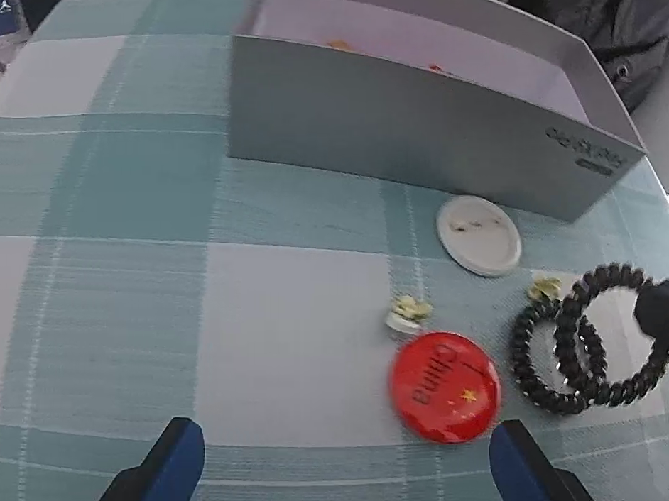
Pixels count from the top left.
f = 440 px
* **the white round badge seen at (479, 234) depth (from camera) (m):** 0.187
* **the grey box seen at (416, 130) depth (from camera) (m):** 0.161
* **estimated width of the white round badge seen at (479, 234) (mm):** 43
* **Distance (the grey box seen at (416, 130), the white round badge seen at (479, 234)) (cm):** 5.5
